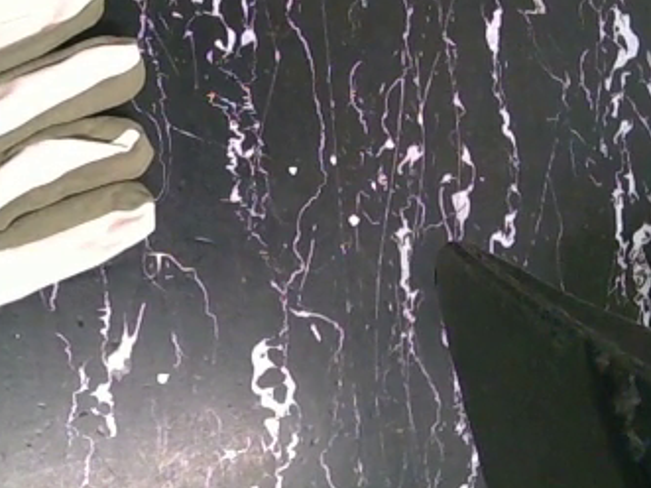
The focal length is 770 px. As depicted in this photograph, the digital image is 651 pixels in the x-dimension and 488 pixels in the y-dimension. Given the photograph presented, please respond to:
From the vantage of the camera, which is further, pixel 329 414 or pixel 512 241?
pixel 512 241

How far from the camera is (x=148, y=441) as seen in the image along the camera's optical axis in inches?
14.96

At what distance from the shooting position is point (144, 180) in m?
0.364

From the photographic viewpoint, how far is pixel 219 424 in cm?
40.2

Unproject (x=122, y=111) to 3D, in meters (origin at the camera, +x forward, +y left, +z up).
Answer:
(0.354, 0.096, 0.063)

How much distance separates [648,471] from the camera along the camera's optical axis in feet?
0.289

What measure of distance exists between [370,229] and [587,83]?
0.664ft

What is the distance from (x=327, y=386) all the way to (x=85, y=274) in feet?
0.507

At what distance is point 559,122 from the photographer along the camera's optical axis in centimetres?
52.7

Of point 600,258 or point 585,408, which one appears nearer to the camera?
point 585,408

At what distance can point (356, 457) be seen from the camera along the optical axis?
0.456 m

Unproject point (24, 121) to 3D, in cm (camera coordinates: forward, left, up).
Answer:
(31.1, 12.8, 5.2)

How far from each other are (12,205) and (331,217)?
0.176 metres

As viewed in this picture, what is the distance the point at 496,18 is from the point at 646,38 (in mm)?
146

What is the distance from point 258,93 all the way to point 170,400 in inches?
6.35

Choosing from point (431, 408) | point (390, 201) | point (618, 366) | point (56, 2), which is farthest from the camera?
point (431, 408)

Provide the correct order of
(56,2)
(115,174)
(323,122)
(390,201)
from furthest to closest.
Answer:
1. (390,201)
2. (323,122)
3. (115,174)
4. (56,2)

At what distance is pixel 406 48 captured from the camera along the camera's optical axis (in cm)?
44.9

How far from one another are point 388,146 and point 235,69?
107 millimetres

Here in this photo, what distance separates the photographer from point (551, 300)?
4.62 inches

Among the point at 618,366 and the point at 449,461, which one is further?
the point at 449,461

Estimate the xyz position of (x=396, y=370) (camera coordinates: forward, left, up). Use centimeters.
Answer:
(46.7, -3.9, -7.2)

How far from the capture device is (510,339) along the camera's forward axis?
0.122 metres
